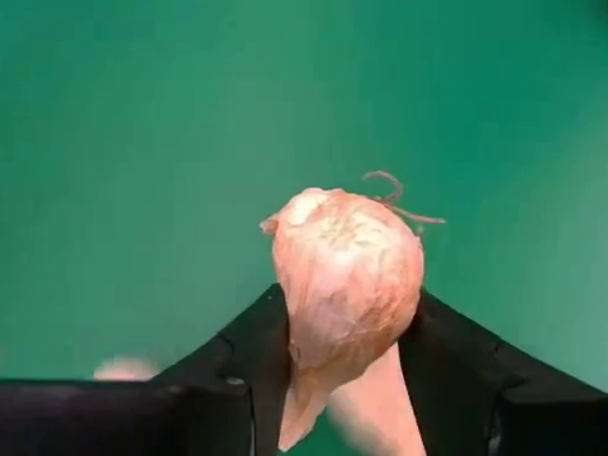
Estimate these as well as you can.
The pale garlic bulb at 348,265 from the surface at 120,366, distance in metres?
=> approximately 0.118 meters
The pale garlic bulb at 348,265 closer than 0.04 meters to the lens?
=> no
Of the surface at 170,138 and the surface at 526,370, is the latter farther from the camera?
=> no
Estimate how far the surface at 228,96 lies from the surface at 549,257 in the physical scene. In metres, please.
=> approximately 0.180 meters
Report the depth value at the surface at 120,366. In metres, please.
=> approximately 0.155 meters
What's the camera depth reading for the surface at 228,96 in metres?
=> approximately 0.212 meters
